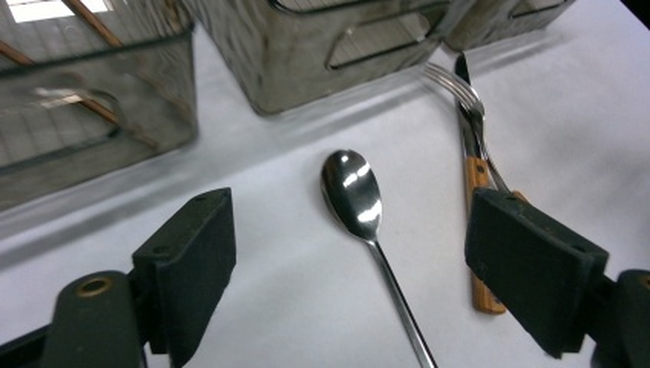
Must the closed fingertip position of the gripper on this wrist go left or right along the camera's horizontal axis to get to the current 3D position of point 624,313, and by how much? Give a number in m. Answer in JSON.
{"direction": "right", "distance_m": 0.042}

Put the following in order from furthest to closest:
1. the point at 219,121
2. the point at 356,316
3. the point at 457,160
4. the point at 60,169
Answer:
the point at 457,160 > the point at 219,121 > the point at 356,316 > the point at 60,169

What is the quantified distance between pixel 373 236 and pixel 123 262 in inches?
4.86

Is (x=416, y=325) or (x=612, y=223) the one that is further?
(x=612, y=223)

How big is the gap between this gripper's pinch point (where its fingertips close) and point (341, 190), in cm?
6.7

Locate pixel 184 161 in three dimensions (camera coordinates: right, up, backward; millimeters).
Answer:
(-74, 12, -175)

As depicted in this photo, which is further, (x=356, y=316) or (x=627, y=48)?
(x=627, y=48)

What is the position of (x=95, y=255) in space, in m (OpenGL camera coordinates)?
(-0.102, -0.031, -0.146)

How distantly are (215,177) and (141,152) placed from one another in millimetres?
36

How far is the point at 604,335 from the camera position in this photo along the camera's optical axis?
0.198ft

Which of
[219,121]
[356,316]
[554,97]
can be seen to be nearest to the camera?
[356,316]

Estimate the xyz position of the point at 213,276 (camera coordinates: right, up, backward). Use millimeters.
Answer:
(-28, -23, -84)

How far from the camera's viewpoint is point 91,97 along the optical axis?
0.113 metres

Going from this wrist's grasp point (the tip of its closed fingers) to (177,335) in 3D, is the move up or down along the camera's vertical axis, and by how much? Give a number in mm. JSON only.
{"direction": "down", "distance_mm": 23}

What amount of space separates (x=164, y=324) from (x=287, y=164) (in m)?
0.131

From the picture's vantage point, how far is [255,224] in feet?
0.565

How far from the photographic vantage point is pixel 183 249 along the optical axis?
0.223 feet

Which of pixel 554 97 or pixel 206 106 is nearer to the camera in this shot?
pixel 206 106

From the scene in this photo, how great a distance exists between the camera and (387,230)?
0.193m

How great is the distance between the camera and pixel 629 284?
0.062m

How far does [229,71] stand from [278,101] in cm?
4.4

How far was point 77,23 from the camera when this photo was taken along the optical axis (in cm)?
18.4

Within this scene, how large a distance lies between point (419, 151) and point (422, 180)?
0.070 ft

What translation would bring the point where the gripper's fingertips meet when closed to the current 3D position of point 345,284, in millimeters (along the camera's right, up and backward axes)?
(1, -45, -60)

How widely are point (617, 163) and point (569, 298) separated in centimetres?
29.2

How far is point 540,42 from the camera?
31.8 centimetres

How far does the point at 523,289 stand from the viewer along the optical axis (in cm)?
7.8
